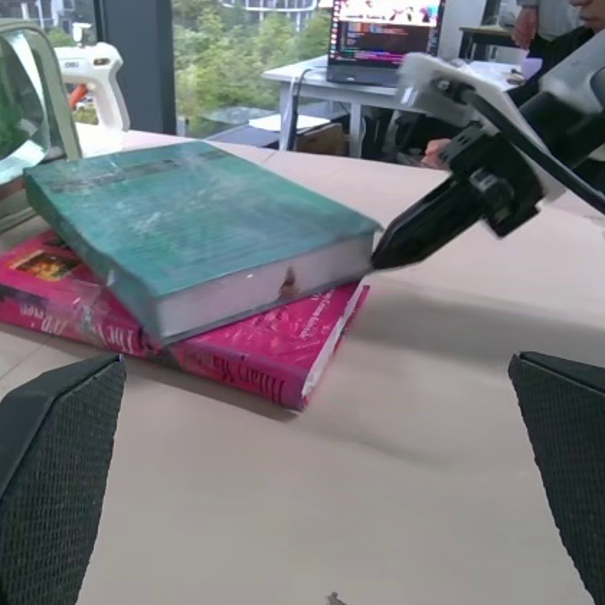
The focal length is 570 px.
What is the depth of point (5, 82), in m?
0.46
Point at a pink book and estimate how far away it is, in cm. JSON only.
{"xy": [274, 355], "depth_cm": 29.9}
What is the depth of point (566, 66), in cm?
30.6
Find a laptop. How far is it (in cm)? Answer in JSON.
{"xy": [383, 23], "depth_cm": 130.8}
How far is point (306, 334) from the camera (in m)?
0.31
